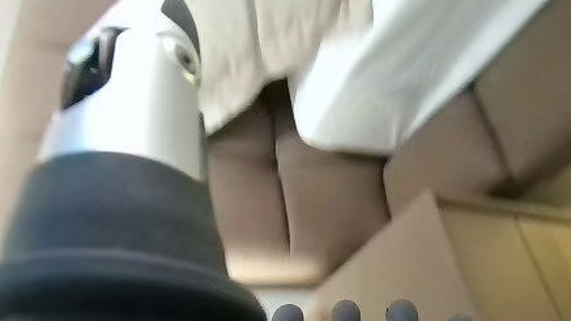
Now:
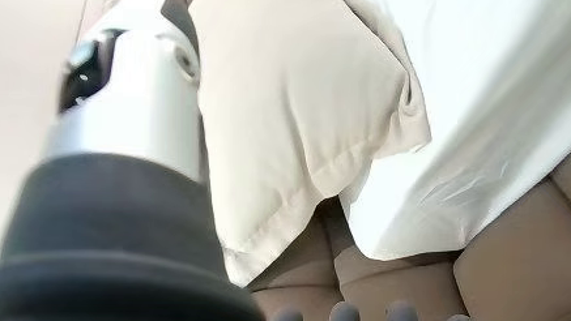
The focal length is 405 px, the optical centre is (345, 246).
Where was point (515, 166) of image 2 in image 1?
[443, 69]
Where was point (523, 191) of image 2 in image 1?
[447, 97]
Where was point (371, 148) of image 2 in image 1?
[321, 28]
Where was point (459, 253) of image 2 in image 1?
[389, 155]
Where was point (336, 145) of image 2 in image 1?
[288, 19]
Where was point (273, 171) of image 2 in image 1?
[225, 35]
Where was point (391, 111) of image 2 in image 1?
out of view
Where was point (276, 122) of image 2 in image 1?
out of view
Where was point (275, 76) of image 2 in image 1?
out of view
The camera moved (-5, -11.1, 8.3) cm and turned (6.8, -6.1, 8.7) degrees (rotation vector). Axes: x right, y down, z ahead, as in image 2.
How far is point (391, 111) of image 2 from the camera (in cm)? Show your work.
In image 1: out of view, so can't triangulate
Depth by eye ≈ 56.4 cm
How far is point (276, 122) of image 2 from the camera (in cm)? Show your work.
In image 1: out of view, so can't triangulate
Depth by eye ≈ 60.8 cm
